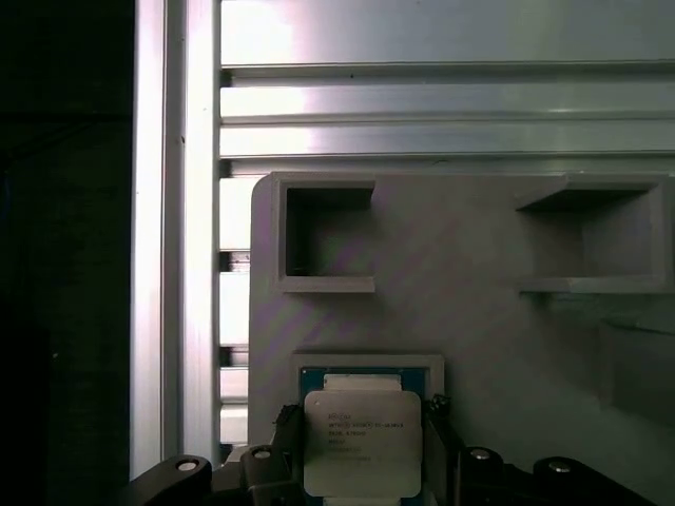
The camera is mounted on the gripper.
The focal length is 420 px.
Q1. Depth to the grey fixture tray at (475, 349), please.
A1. Roughly 16.8 centimetres.

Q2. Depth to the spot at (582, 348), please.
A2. Roughly 16.7 centimetres.

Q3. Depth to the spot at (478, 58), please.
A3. Roughly 18.0 centimetres.

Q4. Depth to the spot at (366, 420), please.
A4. Roughly 14.9 centimetres.

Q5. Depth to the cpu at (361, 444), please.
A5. Roughly 14.9 centimetres.

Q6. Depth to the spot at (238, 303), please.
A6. Roughly 17.6 centimetres.

